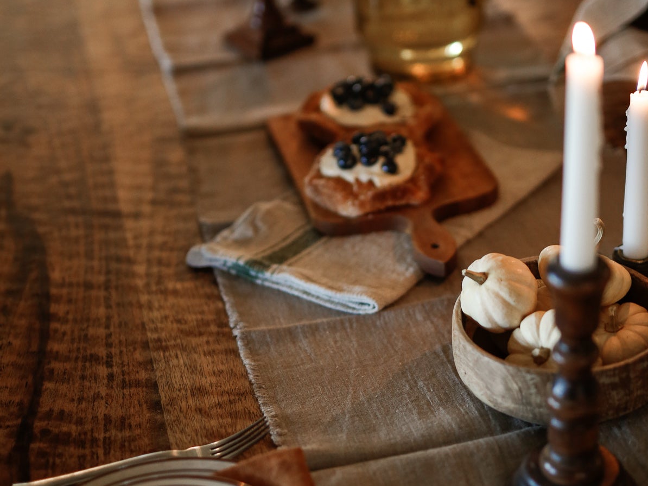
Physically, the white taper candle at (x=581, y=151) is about 0.146 meters in length.
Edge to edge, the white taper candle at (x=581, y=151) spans 0.022 meters.
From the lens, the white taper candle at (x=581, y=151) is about 0.982 meters away.
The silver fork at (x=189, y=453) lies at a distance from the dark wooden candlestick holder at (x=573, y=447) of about 0.276 meters.
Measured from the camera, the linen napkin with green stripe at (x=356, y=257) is 1.427 meters away.
